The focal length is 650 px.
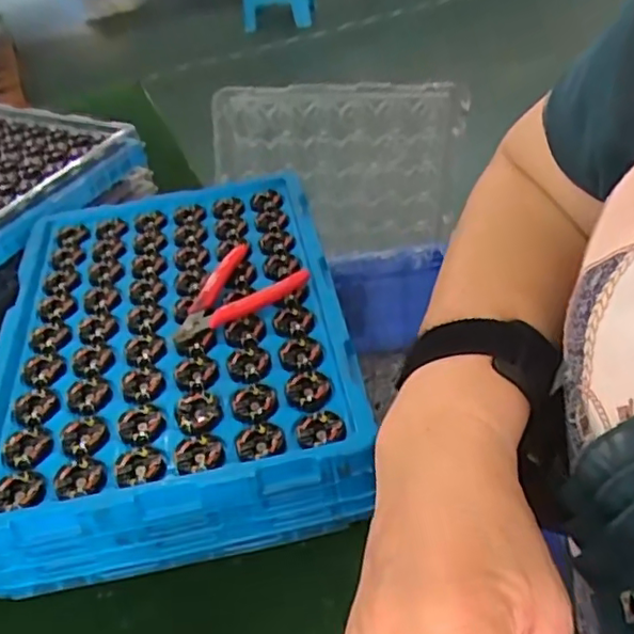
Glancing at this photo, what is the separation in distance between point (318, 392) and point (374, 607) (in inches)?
10.12

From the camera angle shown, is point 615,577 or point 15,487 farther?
point 15,487

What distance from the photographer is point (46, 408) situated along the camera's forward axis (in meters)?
0.468

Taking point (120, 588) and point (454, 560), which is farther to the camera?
point (120, 588)

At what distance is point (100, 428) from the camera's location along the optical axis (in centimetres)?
44.6

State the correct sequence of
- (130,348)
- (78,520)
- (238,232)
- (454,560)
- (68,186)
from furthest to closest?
(68,186), (238,232), (130,348), (78,520), (454,560)

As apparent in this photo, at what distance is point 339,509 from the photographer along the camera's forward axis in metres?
0.423

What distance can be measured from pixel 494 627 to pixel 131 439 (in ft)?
1.031

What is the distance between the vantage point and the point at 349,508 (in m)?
0.423

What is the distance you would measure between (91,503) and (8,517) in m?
0.051

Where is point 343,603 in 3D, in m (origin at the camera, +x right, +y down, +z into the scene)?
(0.016, 0.180, 0.406)

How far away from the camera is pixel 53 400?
0.474 metres

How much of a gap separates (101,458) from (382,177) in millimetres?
453

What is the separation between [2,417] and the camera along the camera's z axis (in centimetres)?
46.2

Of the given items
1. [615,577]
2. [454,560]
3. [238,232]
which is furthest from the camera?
[238,232]

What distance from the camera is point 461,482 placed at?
22.0 cm

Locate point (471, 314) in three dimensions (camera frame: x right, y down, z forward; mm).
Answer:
(68, -1, 283)

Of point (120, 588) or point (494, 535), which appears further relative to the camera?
point (120, 588)

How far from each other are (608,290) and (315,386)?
0.831ft

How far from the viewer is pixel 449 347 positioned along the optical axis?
0.276 meters

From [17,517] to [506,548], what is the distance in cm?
30.8

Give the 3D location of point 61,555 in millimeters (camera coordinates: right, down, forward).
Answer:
(-160, 149, 405)

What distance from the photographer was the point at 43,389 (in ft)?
1.586
